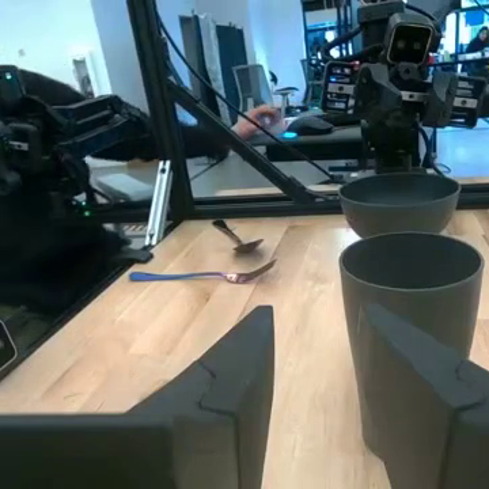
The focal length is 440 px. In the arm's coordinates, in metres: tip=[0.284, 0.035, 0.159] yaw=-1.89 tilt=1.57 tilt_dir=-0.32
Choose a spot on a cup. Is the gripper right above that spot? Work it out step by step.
Cup: pixel (420, 302)
Where the gripper would land: below the picture
Error right in the picture ≈ 0.055 m
Error up in the picture ≈ 0.096 m
Picture right, in the arm's axes = (cos(yaw), sin(yaw)) = (cos(-1.89), sin(-1.89)) = (-0.314, -0.949)
Picture up, in the arm's axes = (-sin(yaw), cos(yaw)) = (0.949, -0.314)
Move = error right · picture right + error up · picture up = 0.055 · (-0.314, -0.949) + 0.096 · (0.949, -0.314) = (0.074, -0.082) m
Target = tip + move = (0.284, 0.035) + (0.074, -0.082) = (0.358, -0.047) m
Length of the move = √(0.074² + (-0.082)²) = 0.110 m
Lined up (within 0.02 m)? 0.110 ≥ 0.02, so no
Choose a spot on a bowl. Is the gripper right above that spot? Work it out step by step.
Bowl: pixel (400, 208)
Where the gripper would land: below the picture
Error right in the picture ≈ 0.119 m
Error up in the picture ≈ 0.380 m
Picture right, in the arm's axes = (cos(yaw), sin(yaw)) = (cos(-1.89), sin(-1.89)) = (-0.314, -0.949)
Picture up, in the arm's axes = (-sin(yaw), cos(yaw)) = (0.949, -0.314)
Move = error right · picture right + error up · picture up = 0.119 · (-0.314, -0.949) + 0.380 · (0.949, -0.314) = (0.323, -0.232) m
Target = tip + move = (0.284, 0.035) + (0.323, -0.232) = (0.607, -0.197) m
Length of the move = √(0.323² + (-0.232)²) = 0.398 m
Lined up (within 0.02 m)? 0.398 ≥ 0.02, so no
